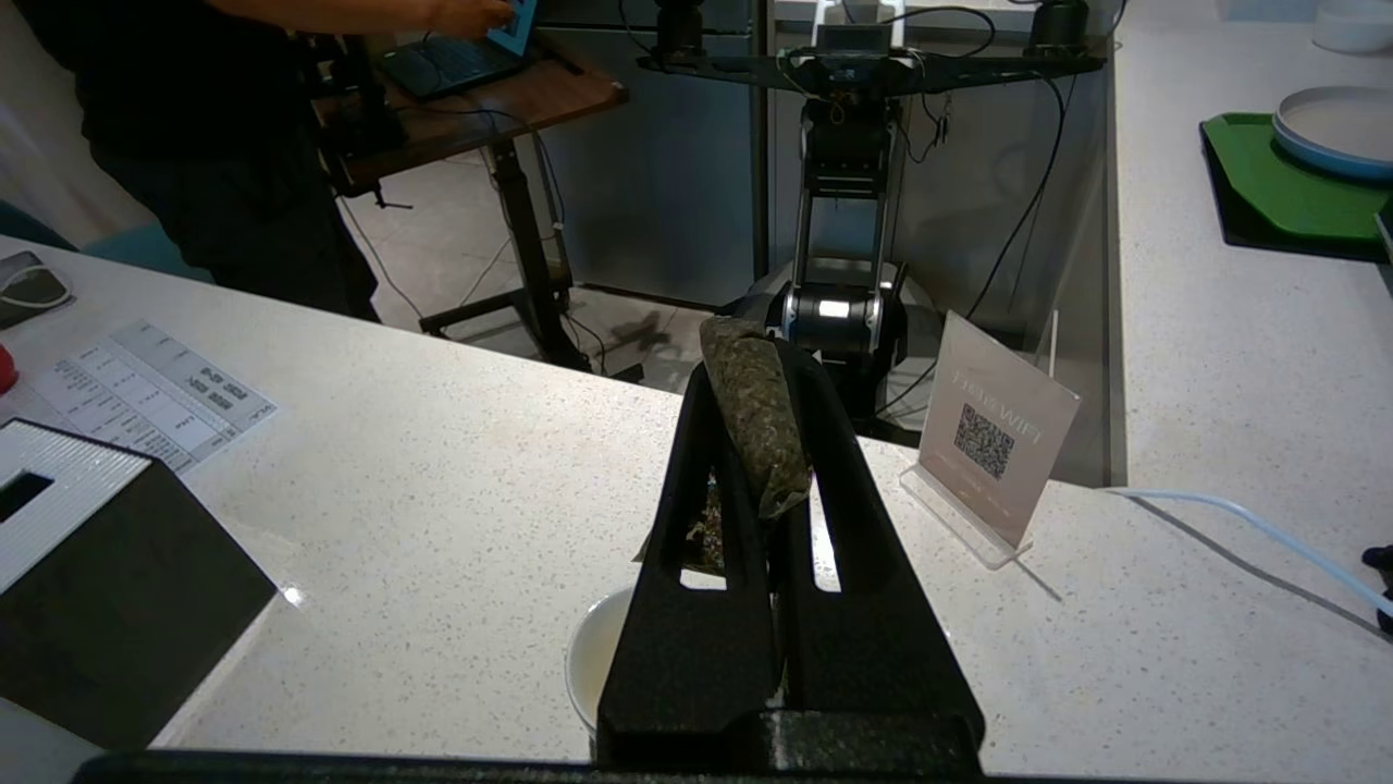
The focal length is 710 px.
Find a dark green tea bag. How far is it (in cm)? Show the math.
Location: (754, 425)
Edge pixels: (725, 424), (791, 401)
Size in pixels = √((791 - 725)² + (424 - 401)²) = 70 px
Physical size ≈ 1.1 cm
Depth = focal length × physical size / size in pixels = 710 × 1.1 / 70 = 11.2 cm
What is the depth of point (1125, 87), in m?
1.012
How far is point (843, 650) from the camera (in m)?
0.076
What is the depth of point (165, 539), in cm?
43.3
